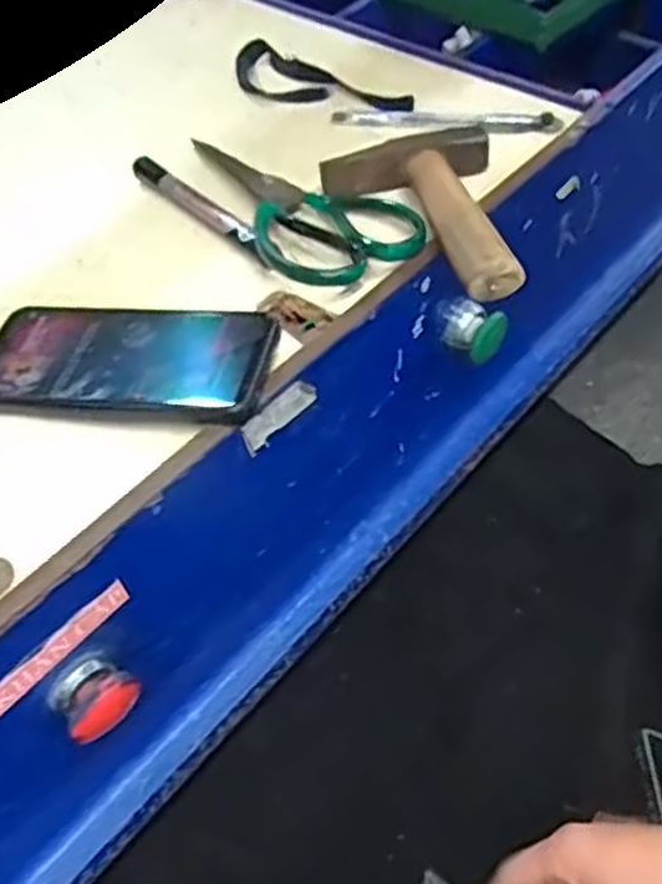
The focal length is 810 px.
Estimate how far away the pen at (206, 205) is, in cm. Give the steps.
Edge pixels: (133, 163), (257, 248)
True size across the line of sight ≈ 9.8 cm
Size in the image = sqrt((257 - 133)^2 + (248 - 163)^2) = 150 px
Distance from the camera = focal length * true size / size in the image = 810 * 9.8 / 150 = 52.9 cm
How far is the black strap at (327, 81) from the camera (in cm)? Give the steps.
Edge pixels: (240, 48), (411, 110)
True size across the line of sight ≈ 13.8 cm
Size in the image = sqrt((411 - 240)^2 + (110 - 48)^2) = 182 px
Distance from the camera = focal length * true size / size in the image = 810 * 13.8 / 182 = 61.4 cm
